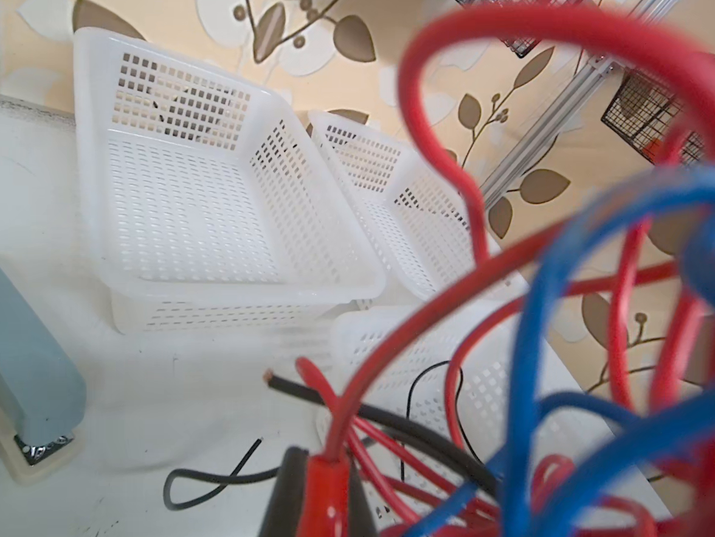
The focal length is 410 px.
Of the spot at (95, 204) and the spot at (245, 514), the more distant from the viewpoint is the spot at (245, 514).
In this image, the depth of the spot at (301, 483) is roughly 8.1 centimeters.
Measured in 3D, the distance from the spot at (301, 483) to the spot at (95, 204) is 26.2 centimeters.
The distance between the lens and the spot at (93, 256) is 23.7 centimeters.
The z-distance from the camera to the spot at (111, 499) is 25.9 centimeters.
Seen from the camera, the spot at (158, 230) lies at a depth of 41.1 centimeters.
Seen from the camera, the spot at (63, 73) lies at a depth of 43.8 centimeters.
